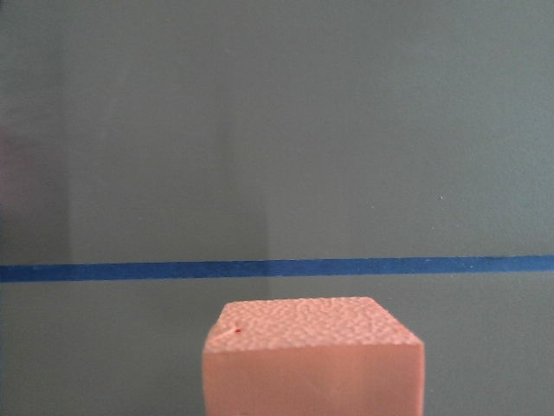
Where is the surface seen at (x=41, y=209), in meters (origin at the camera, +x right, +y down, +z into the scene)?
(-0.138, 0.000, 0.236)

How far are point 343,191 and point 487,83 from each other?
0.384 feet

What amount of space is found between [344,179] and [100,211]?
148 millimetres

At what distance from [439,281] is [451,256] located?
0.055ft

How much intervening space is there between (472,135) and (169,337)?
0.732ft

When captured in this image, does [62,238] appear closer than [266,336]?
No

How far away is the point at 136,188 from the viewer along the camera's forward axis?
0.240 meters

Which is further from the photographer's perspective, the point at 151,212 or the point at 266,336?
the point at 151,212

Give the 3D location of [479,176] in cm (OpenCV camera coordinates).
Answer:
(12.7, -2.1, 25.2)

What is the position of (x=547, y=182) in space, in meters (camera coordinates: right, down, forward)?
(0.172, -0.017, 0.254)

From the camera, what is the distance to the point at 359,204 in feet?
0.810

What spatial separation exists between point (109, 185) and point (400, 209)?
177mm

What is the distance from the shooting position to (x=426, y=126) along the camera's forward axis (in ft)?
0.828

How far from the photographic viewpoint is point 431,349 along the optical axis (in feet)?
0.798

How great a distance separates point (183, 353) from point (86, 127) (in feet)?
0.478

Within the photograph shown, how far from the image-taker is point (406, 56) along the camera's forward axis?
0.834 ft

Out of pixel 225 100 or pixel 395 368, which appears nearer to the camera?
pixel 395 368

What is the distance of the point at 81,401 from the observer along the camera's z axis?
0.229 metres

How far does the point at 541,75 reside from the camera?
259 mm

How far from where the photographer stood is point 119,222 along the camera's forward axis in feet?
0.780

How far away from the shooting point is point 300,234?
0.244 metres
